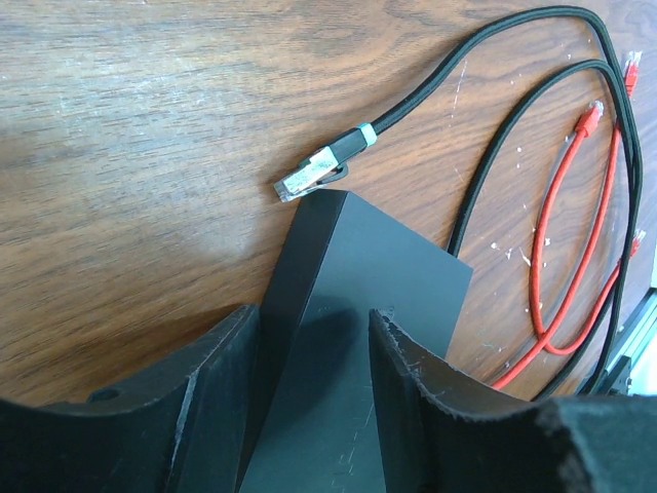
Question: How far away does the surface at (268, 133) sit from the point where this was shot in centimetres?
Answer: It's about 14 cm away.

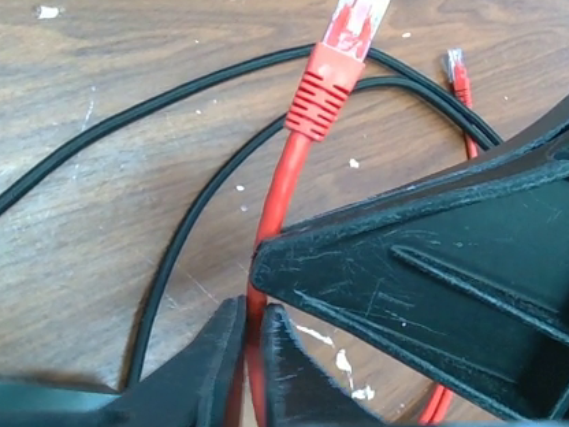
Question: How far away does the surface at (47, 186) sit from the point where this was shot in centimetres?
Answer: It's about 23 cm away.

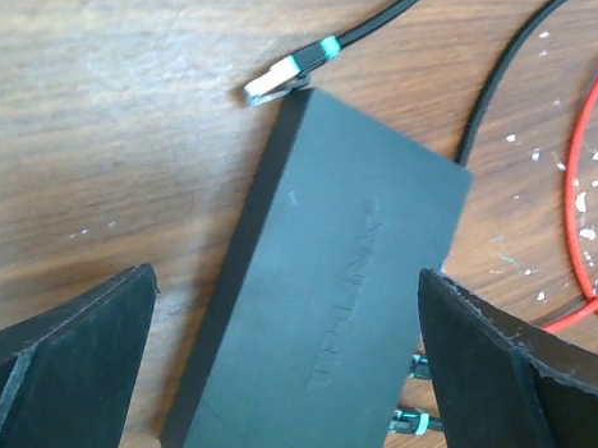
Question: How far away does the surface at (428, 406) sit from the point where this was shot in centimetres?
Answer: It's about 29 cm away.

